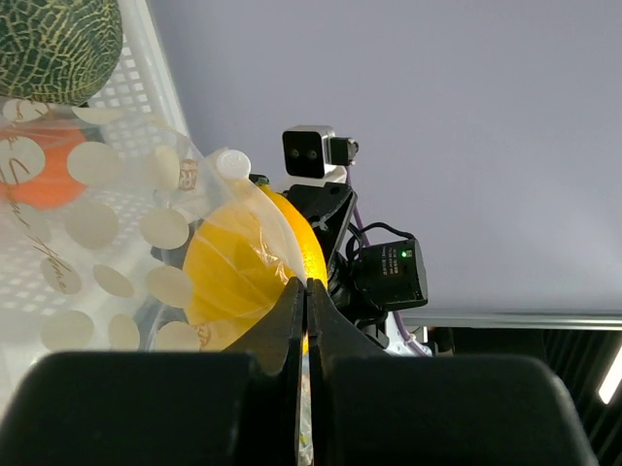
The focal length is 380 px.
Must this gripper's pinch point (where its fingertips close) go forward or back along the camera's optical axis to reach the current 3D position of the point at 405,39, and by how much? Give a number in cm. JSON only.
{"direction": "forward", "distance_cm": 42.0}

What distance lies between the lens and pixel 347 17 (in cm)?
56.7

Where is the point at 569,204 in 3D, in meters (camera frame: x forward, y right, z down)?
(0.675, 0.462, -0.058)

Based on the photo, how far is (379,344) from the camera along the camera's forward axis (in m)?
0.39

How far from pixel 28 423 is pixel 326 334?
64 millimetres

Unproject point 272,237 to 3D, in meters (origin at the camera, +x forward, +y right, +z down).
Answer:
(0.146, -0.015, 0.000)

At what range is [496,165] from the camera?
2.152 ft

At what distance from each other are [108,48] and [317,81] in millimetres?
422

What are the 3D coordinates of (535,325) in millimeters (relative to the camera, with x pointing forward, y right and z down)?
(802, 477, 191)

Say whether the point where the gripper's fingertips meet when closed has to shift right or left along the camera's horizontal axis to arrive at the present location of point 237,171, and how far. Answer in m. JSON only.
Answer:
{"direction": "left", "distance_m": 0.031}

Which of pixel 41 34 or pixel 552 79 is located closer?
pixel 41 34

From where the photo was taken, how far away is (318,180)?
0.32m

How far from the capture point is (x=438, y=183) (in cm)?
69.4

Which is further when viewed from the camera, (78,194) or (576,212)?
(576,212)

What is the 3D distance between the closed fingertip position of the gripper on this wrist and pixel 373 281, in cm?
19.5

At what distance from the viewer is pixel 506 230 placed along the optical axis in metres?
0.73

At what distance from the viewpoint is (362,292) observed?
345 mm

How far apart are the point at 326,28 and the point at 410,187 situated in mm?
310

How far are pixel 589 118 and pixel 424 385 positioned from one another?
0.72 meters

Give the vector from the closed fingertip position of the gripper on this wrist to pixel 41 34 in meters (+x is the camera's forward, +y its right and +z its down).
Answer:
(0.061, -0.150, -0.133)

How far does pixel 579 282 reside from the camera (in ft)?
2.52

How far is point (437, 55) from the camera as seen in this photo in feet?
1.89

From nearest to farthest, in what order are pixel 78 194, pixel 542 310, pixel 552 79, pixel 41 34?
pixel 78 194 < pixel 41 34 < pixel 552 79 < pixel 542 310

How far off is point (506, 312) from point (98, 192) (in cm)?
88.7

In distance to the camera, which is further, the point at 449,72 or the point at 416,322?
the point at 416,322

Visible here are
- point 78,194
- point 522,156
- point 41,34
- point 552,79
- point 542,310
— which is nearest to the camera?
point 78,194

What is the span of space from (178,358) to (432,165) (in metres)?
0.70
